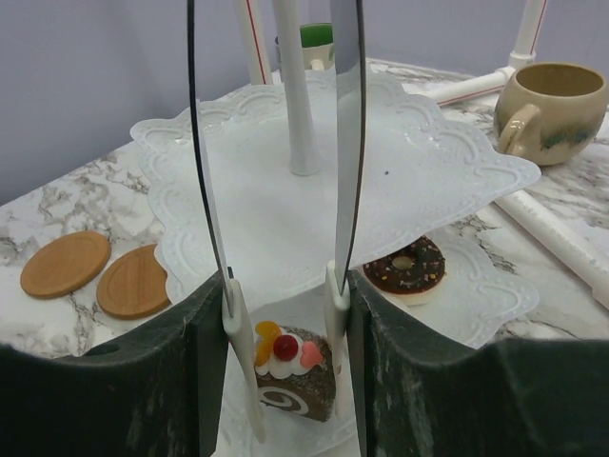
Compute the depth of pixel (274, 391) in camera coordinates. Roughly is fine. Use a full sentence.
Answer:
As far as I can tell, pixel (274, 391) is 19 centimeters from the camera.
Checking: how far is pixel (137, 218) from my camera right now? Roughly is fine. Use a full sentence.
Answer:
The estimated depth of pixel (137, 218) from the camera is 44 centimeters.
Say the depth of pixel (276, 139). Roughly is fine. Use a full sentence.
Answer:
Pixel (276, 139) lies at roughly 26 centimeters from the camera.
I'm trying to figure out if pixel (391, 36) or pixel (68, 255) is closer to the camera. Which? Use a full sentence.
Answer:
Weighing pixel (391, 36) against pixel (68, 255) for camera distance, the nearer is pixel (68, 255).
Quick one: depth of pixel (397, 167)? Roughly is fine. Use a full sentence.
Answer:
Seen from the camera, pixel (397, 167) lies at a depth of 23 centimeters.
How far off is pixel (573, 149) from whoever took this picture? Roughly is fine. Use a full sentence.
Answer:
In this image, the depth of pixel (573, 149) is roughly 38 centimeters.
